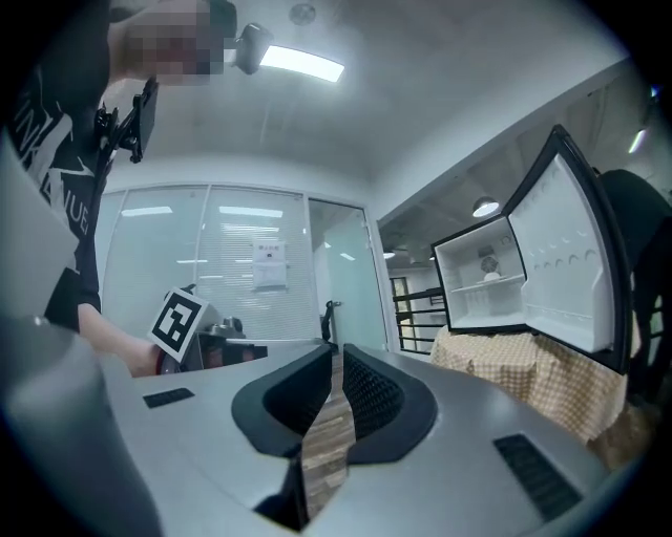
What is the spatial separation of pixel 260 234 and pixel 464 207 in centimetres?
415.4

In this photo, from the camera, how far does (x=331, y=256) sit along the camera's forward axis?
196.4cm

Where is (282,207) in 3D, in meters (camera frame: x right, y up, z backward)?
(-0.598, 0.691, -1.698)

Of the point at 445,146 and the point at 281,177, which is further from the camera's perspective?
the point at 281,177

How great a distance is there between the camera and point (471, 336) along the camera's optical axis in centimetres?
55.8

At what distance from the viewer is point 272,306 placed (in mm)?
1384

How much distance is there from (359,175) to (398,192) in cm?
82.7

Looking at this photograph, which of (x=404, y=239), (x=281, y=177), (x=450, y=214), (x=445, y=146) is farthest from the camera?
(x=404, y=239)

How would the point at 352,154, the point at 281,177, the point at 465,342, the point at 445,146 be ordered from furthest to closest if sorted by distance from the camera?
the point at 352,154 > the point at 281,177 > the point at 445,146 > the point at 465,342

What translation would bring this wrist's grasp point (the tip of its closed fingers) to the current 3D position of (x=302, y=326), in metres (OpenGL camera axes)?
(-0.307, -0.516, -1.356)

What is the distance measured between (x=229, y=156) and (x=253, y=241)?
4.116ft

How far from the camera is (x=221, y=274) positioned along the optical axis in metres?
1.246

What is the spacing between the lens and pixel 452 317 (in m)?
0.661

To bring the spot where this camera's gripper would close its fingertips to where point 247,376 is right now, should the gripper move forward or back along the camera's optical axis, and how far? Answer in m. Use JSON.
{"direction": "back", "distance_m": 0.049}

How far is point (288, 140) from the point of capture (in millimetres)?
1967

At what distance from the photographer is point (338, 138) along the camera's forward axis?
2215 mm

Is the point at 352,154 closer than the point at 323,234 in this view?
No

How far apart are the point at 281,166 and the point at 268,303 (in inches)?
67.89

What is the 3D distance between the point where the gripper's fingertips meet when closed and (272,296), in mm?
1443

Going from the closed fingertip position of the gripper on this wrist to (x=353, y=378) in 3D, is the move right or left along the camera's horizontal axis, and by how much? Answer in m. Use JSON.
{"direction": "right", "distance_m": 0.018}

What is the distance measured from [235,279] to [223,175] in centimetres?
124.7

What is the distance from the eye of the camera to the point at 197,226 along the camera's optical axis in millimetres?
1235

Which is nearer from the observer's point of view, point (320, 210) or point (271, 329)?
point (271, 329)

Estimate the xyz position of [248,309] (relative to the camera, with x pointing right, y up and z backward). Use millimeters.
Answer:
(-771, -374, -1282)

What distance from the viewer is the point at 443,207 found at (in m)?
3.062

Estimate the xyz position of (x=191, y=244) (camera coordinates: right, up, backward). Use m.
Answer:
(-1.334, 0.212, -1.173)

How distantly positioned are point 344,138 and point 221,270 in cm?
265.6
